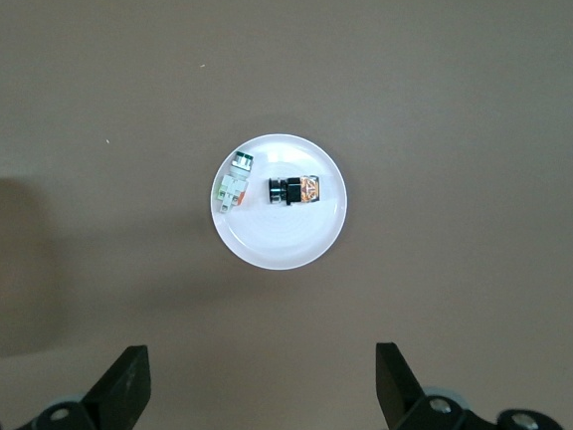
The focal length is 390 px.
Query: Estimate the camera's range to point column 266, row 347. Give it in inches.
Result: 22.1 inches
Query: What's the distance from my viewpoint to point column 138, row 332, in inches?
Result: 22.0 inches
Query: What's the distance to point column 111, row 188 from the camera position, in inches?
Result: 21.1 inches
Query: What distance is point column 404, row 85 from the camera at, in inches?
Result: 20.5 inches
